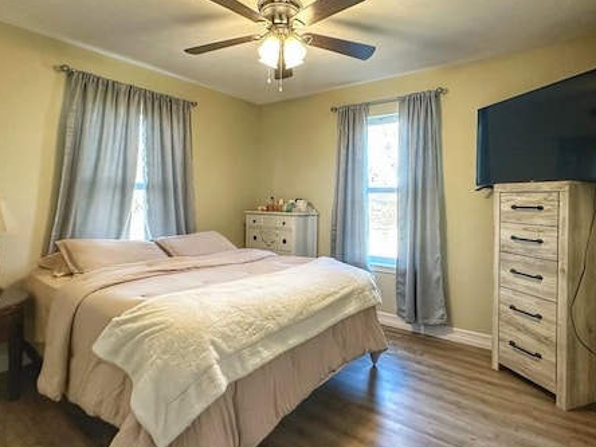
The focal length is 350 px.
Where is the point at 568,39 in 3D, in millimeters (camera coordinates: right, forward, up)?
(2118, 2497, 1439)

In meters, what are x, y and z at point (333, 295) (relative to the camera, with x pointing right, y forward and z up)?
(0.23, 2.17, -0.43)

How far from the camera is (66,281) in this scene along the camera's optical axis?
95.8 inches

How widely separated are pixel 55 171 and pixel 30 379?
4.99ft

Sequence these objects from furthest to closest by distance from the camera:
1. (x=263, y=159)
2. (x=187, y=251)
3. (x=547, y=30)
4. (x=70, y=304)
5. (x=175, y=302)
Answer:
(x=263, y=159), (x=187, y=251), (x=547, y=30), (x=70, y=304), (x=175, y=302)

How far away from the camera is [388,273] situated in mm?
3654

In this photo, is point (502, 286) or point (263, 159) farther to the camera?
point (263, 159)

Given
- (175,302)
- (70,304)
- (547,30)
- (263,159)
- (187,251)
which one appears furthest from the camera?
(263,159)

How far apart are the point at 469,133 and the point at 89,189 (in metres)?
3.35

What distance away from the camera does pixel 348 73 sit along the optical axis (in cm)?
336

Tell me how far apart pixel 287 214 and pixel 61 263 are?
2075 mm

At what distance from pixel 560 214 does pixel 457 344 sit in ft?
5.17

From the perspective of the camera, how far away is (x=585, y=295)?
83.5 inches

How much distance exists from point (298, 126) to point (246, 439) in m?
3.41

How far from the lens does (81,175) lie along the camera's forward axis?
9.68 ft

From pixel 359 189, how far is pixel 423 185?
707mm

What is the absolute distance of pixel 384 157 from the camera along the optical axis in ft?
12.0

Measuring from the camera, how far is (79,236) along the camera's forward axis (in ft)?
9.83

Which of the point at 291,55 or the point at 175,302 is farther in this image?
the point at 291,55

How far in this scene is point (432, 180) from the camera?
3203mm

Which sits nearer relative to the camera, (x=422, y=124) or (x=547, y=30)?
(x=547, y=30)

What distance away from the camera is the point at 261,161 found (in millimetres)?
4625

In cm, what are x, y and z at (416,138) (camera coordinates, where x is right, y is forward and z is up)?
(116, 326, 83)
